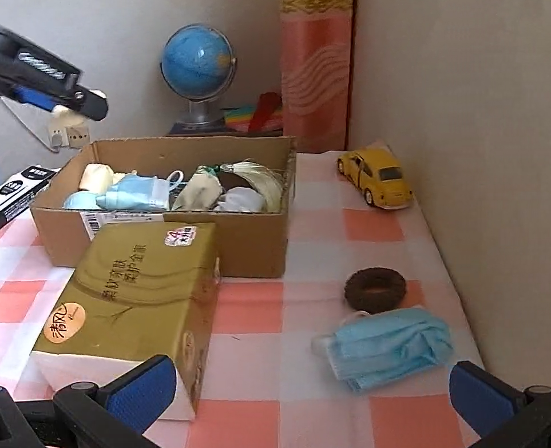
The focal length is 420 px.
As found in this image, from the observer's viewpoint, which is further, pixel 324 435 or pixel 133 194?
pixel 133 194

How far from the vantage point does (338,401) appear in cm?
24.2

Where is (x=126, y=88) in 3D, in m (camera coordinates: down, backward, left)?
(-0.447, -1.288, 0.489)

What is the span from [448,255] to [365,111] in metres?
0.457

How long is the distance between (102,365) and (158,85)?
123.1cm

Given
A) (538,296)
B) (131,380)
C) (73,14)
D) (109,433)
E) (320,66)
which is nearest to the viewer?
(109,433)

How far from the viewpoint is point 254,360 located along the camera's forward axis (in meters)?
0.275

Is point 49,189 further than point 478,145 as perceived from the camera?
Yes

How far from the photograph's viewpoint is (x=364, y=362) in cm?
23.7

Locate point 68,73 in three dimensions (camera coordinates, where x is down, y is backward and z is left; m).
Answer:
(-0.091, -0.222, 0.124)

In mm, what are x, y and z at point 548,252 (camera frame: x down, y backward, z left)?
(13, -197, -148)

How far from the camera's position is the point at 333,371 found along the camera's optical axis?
241 millimetres

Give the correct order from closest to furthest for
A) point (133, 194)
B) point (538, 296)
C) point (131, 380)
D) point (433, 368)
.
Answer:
point (131, 380) → point (538, 296) → point (433, 368) → point (133, 194)

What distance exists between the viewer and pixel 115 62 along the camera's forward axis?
4.066ft

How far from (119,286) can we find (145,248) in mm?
39

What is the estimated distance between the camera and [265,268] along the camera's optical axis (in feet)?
1.111

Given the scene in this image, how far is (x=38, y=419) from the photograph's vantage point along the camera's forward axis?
0.077 metres

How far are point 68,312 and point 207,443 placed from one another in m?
0.114

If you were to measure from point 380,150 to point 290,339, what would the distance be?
0.255 meters

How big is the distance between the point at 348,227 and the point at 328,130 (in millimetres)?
580

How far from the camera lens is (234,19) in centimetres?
117.9

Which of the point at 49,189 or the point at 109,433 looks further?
the point at 49,189

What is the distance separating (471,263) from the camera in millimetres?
304
